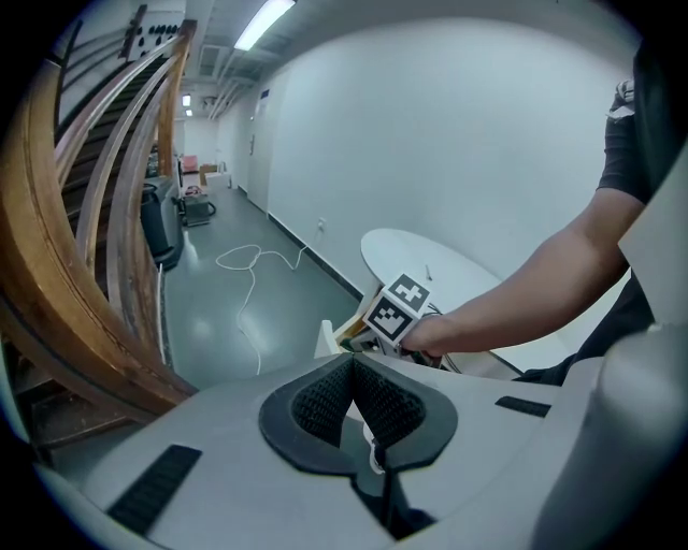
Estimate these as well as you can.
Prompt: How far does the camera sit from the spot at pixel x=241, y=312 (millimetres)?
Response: Depth: 973 millimetres.

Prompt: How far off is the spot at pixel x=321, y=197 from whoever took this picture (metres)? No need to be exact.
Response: Roughly 1.31 metres from the viewpoint.

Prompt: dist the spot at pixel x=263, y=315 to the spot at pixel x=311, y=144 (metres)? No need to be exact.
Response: ~1.48 metres

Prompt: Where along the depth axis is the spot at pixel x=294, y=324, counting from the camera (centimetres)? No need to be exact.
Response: I'd say 102 centimetres.

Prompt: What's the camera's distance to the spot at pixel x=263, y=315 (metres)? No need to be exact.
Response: The spot at pixel x=263, y=315 sits about 1.01 metres away.

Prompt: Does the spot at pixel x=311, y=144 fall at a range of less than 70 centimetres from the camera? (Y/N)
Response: N

